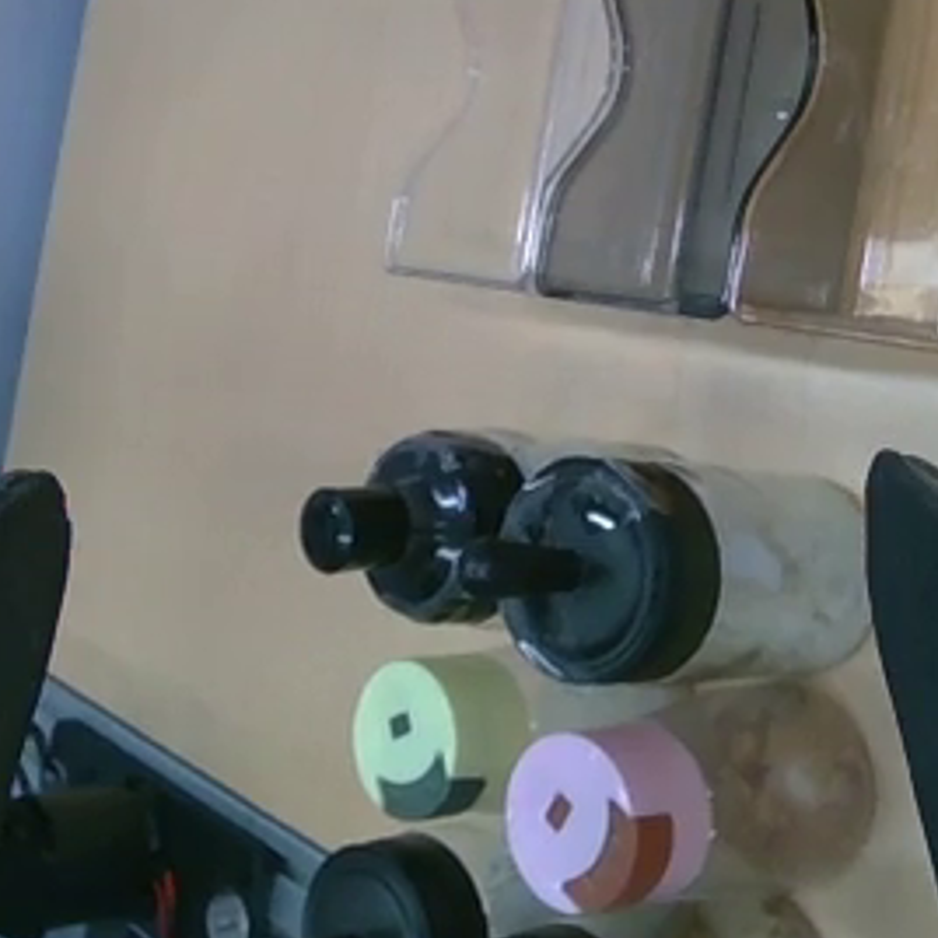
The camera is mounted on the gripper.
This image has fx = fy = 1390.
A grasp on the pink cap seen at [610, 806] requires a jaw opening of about 5.5 centimetres.
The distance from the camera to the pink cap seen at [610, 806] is 35.1 centimetres.
